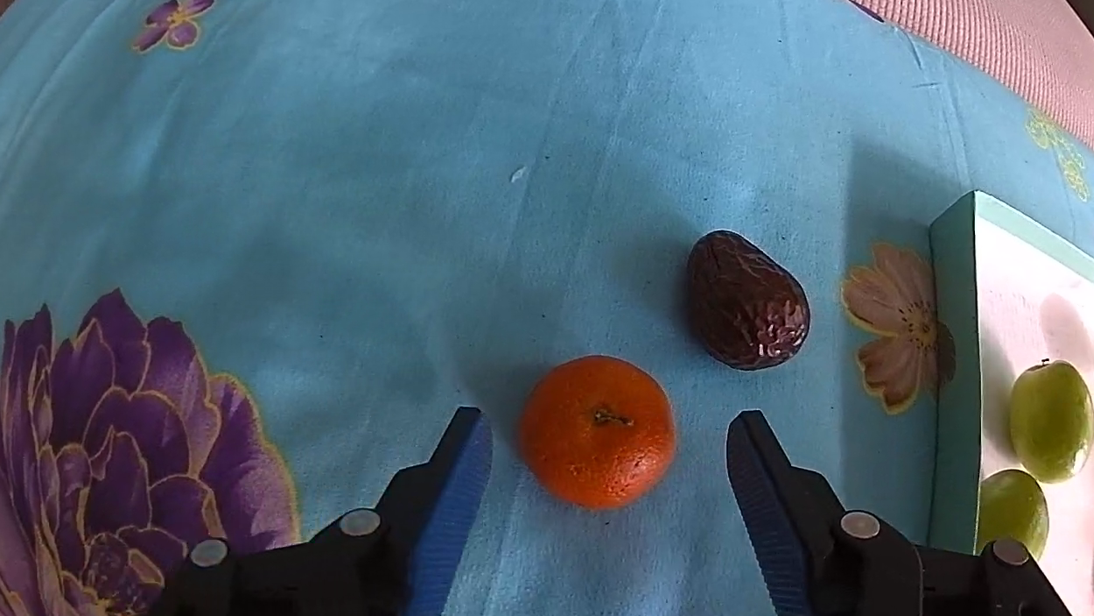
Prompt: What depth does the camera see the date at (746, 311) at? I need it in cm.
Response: 14.3 centimetres

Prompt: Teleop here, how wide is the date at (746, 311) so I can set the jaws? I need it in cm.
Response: 4.2 centimetres

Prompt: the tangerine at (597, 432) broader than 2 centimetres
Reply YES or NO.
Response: YES

